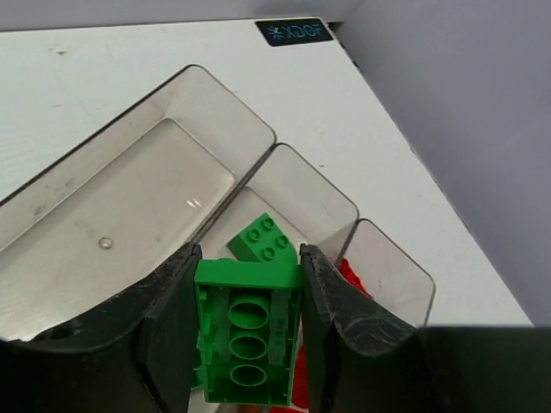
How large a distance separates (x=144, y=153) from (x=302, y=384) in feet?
0.622

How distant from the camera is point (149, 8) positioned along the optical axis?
360 millimetres

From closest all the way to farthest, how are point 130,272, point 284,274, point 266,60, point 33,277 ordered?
1. point 284,274
2. point 33,277
3. point 130,272
4. point 266,60

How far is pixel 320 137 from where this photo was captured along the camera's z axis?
0.426 m

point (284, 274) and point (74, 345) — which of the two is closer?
point (74, 345)

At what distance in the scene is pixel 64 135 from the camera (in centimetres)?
28.8

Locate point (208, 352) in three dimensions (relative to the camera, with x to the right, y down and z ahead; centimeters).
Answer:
(-2.2, 4.8, 14.5)

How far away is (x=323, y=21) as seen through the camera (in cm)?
53.2

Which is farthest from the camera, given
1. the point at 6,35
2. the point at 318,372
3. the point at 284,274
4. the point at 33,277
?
the point at 6,35

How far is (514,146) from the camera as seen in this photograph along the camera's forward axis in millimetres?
483

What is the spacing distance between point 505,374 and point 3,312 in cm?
25.5

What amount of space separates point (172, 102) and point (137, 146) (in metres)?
0.041

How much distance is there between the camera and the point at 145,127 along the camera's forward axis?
309 mm

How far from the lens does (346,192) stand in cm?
41.0

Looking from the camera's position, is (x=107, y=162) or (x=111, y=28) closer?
(x=107, y=162)

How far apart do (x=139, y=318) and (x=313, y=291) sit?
39 mm

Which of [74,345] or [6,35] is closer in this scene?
[74,345]

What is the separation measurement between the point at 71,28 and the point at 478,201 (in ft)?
1.512

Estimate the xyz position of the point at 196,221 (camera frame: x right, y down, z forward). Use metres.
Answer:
(-0.056, 0.011, 0.312)

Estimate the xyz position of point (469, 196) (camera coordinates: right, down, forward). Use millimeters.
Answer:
(233, -11, 531)

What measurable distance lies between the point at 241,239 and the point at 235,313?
163 millimetres

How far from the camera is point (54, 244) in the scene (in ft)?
0.835

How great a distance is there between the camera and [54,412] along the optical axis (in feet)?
0.173
